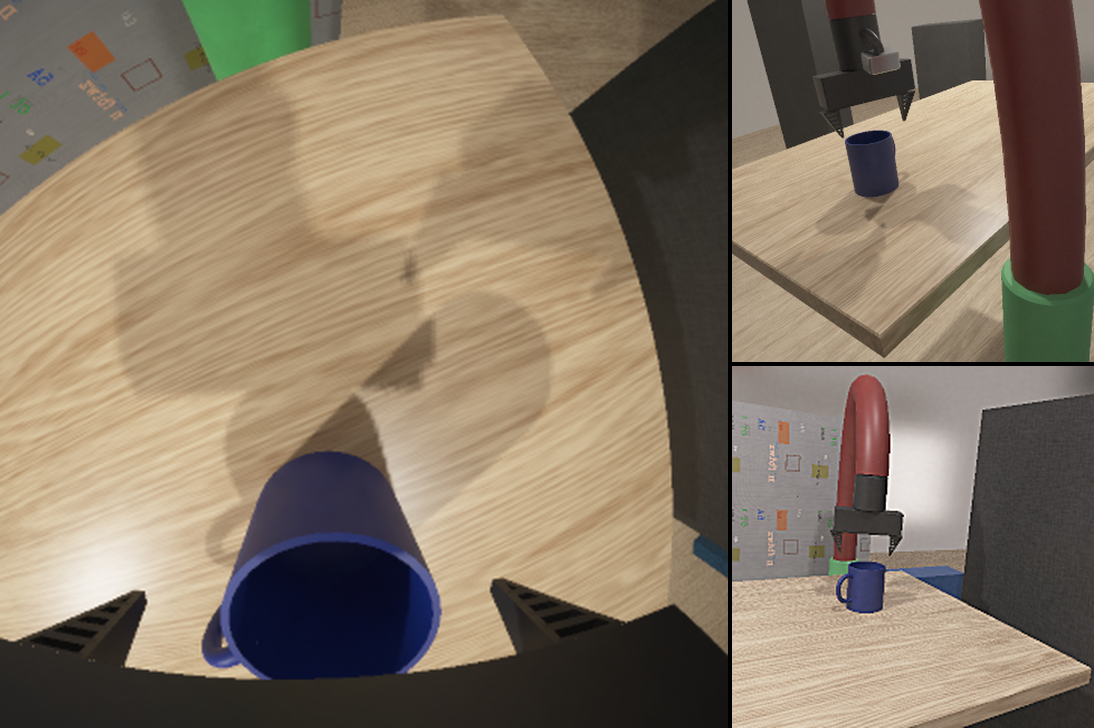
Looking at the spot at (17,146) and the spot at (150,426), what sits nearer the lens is the spot at (150,426).
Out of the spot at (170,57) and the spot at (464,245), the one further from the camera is the spot at (170,57).
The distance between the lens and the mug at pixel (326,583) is 20.5cm.
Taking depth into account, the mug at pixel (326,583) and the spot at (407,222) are 19.9cm apart.
